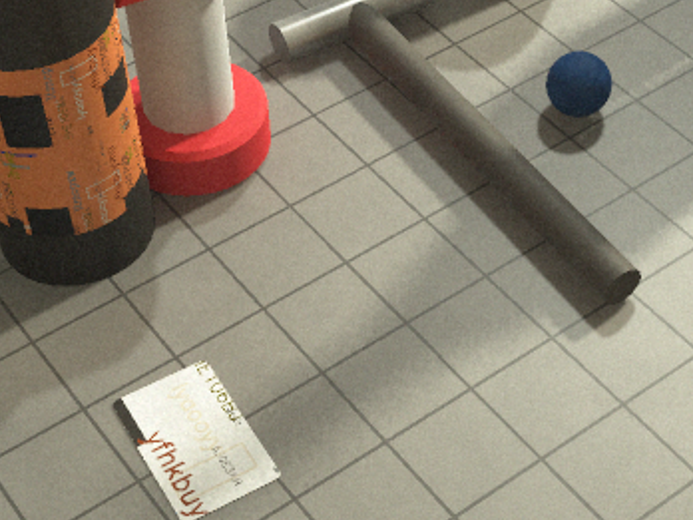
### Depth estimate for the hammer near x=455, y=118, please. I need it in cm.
87.0 cm

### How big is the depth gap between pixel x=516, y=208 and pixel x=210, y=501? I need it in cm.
11.2 cm

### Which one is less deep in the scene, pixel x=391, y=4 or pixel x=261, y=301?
Pixel x=261, y=301

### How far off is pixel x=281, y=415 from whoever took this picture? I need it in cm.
75.9 cm

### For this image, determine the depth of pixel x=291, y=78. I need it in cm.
93.4 cm

